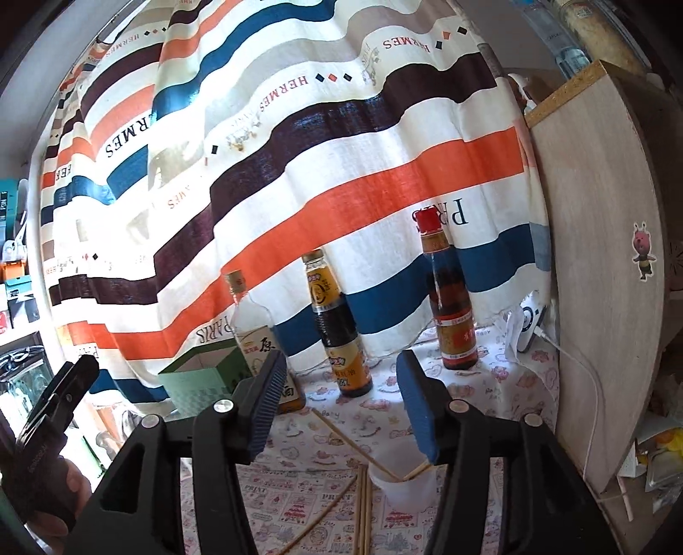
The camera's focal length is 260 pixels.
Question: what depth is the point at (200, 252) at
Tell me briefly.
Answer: Roughly 45.5cm.

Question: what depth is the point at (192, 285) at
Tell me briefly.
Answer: Roughly 45.1cm.

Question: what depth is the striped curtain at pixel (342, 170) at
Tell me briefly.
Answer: Roughly 32.5cm.

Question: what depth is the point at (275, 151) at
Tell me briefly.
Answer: Roughly 35.2cm.

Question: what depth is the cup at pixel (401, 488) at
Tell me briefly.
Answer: Roughly 25.2cm.

